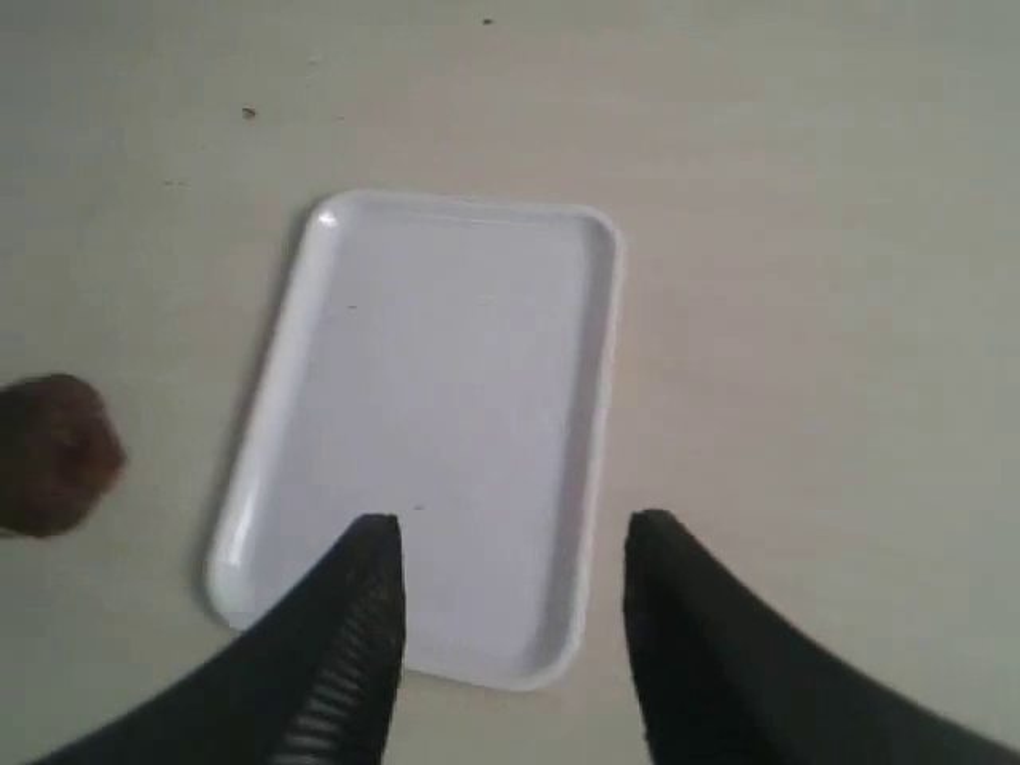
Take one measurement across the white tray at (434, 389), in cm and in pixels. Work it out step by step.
Physical size ≈ 19.5 cm
Edges: (253, 409), (598, 455)
Size in pixels = √((598 - 253)² + (455 - 409)²) = 348 px
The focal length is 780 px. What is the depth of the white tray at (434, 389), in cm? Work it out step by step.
Depth = focal length × physical size / size in pixels = 780 × 19.5 / 348 = 43.7 cm
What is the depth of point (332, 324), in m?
0.46
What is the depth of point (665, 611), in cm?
9.5
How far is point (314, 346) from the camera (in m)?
0.46
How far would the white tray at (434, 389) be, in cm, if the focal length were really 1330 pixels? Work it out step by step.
Depth = focal length × physical size / size in pixels = 1330 × 19.5 / 348 = 74.5 cm
